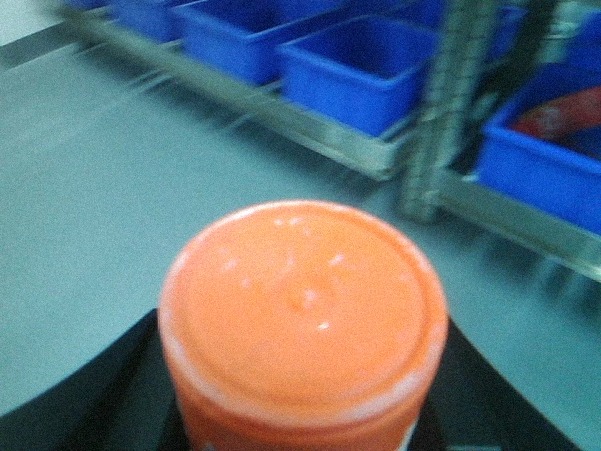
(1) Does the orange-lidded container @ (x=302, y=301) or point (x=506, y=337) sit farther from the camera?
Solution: point (x=506, y=337)
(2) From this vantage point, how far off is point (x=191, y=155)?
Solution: around 1724 millimetres
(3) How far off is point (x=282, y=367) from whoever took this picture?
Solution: around 79 millimetres
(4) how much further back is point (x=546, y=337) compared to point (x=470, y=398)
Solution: around 1130 millimetres
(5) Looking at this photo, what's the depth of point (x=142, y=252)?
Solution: around 1396 millimetres
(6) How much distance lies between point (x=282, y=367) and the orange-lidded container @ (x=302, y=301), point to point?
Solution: around 14 millimetres
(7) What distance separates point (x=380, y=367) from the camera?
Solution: around 79 millimetres
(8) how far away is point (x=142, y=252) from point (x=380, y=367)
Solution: around 1398 millimetres
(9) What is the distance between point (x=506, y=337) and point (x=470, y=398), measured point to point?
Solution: around 1286 millimetres
